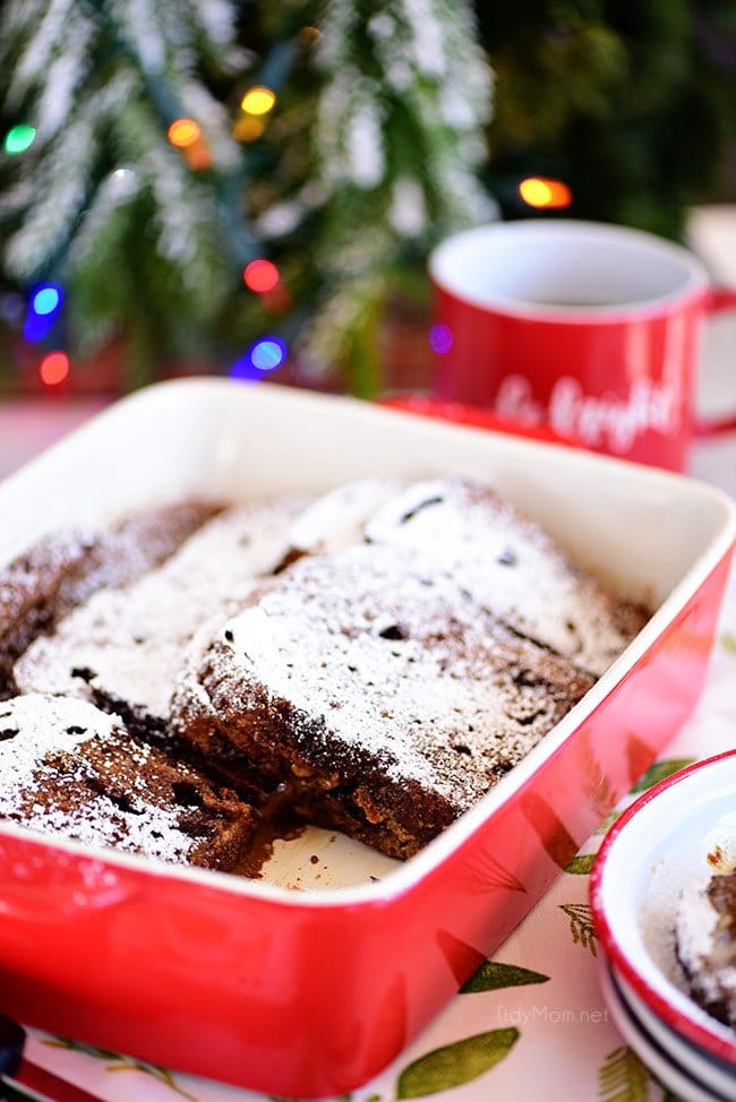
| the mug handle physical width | 0.033 metres. |
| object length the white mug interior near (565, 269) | 0.089 metres. |
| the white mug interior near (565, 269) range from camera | 0.630 metres. |
